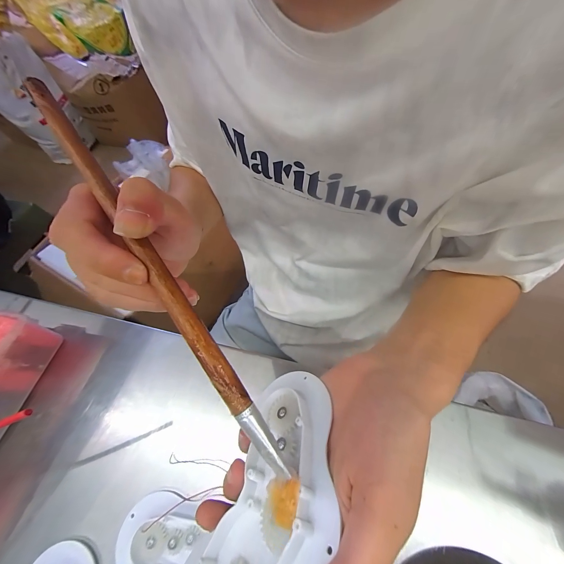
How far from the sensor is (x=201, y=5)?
0.174 m

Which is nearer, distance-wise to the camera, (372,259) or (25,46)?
(372,259)

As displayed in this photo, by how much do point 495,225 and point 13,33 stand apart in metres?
2.369

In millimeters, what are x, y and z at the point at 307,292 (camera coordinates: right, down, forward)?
(39, 16, 390)

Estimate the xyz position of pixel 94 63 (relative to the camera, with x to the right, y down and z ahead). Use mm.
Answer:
(-1074, -1254, 1465)

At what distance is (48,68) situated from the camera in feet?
4.691

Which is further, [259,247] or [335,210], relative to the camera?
[259,247]

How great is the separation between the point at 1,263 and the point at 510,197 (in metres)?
1.151

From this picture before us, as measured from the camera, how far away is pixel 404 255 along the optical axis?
0.285 meters

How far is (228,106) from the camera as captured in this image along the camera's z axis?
0.223 m

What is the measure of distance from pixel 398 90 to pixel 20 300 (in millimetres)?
580

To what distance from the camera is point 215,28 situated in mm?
179

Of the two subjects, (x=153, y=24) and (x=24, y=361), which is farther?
(x=24, y=361)

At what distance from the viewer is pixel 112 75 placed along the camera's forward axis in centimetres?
134.8

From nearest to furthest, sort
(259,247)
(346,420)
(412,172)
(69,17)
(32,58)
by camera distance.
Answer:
1. (346,420)
2. (412,172)
3. (259,247)
4. (32,58)
5. (69,17)

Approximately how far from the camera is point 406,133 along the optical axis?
172mm

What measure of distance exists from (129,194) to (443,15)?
6.93 inches

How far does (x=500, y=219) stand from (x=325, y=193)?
140mm

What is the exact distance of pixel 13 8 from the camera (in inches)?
62.40

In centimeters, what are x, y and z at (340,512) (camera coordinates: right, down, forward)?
(2.8, 10.9, 12.1)

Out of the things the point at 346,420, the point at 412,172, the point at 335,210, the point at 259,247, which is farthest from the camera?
the point at 259,247

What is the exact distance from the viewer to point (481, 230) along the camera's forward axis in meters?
0.212

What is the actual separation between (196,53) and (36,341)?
33.3 centimetres
